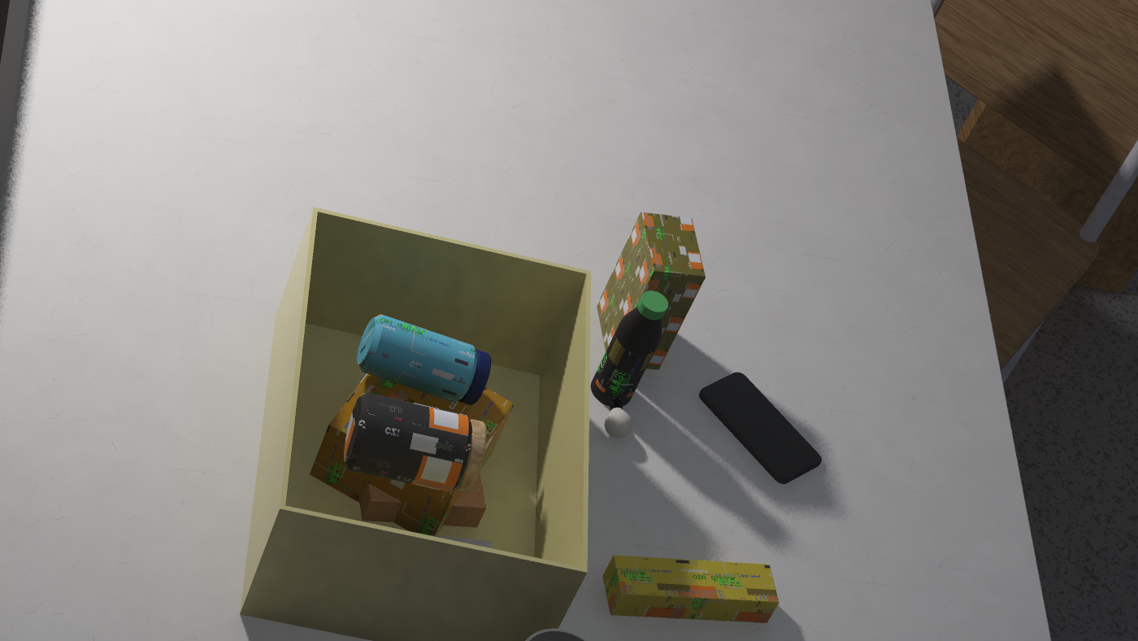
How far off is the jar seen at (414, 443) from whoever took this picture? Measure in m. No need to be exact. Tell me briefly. Close to 2.7 metres.
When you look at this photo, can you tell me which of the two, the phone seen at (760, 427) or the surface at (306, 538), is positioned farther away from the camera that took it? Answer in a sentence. The phone seen at (760, 427), it's more distant.
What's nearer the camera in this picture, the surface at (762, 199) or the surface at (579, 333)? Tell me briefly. Looks like the surface at (579, 333).
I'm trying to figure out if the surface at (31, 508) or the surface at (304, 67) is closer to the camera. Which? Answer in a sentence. The nearer one is the surface at (31, 508).
